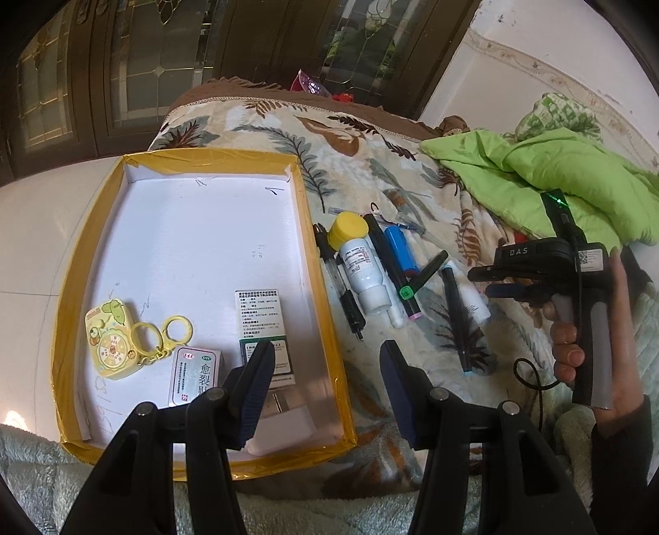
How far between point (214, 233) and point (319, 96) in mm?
534

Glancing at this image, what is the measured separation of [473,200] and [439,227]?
192 millimetres

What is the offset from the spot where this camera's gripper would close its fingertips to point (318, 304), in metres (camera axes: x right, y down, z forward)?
(-0.007, -0.013, 0.076)

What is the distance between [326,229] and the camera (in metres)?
0.30

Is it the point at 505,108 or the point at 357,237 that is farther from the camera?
the point at 505,108

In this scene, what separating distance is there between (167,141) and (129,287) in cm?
28.9

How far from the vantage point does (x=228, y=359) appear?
184 millimetres

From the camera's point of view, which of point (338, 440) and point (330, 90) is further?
point (330, 90)

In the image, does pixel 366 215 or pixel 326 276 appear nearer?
pixel 326 276

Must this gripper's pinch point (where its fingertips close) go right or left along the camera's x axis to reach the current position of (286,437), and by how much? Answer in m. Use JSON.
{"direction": "left", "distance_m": 0.025}

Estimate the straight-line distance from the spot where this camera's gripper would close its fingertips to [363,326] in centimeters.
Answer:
11.2

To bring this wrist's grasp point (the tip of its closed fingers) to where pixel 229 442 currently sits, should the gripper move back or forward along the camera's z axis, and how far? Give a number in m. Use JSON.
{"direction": "back", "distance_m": 0.068}

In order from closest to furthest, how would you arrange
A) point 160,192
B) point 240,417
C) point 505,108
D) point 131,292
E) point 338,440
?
point 240,417 < point 338,440 < point 131,292 < point 160,192 < point 505,108

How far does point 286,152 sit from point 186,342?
0.30 metres

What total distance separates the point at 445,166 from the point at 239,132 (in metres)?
0.44

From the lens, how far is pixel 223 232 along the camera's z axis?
24.4 centimetres

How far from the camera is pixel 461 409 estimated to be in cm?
6.5

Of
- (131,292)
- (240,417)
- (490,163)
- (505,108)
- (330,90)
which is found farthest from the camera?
(330,90)

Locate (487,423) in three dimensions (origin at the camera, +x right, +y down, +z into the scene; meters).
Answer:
(0.053, 0.048, 0.061)

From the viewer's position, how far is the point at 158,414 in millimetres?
62

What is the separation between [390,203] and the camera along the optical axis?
0.35 m

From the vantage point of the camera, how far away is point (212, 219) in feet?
0.81

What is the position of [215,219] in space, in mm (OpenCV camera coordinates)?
(-120, -62, 249)

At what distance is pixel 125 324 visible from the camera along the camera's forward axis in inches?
5.96

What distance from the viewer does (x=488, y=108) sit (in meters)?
0.75

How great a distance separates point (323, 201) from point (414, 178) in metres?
0.24

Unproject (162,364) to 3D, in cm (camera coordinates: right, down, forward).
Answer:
(-13.0, 6.9, 16.2)
